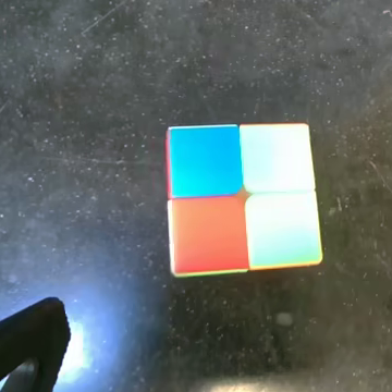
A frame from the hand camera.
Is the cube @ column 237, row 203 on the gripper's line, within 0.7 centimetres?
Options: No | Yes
No
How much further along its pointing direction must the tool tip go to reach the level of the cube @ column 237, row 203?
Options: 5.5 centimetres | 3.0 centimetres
3.0 centimetres
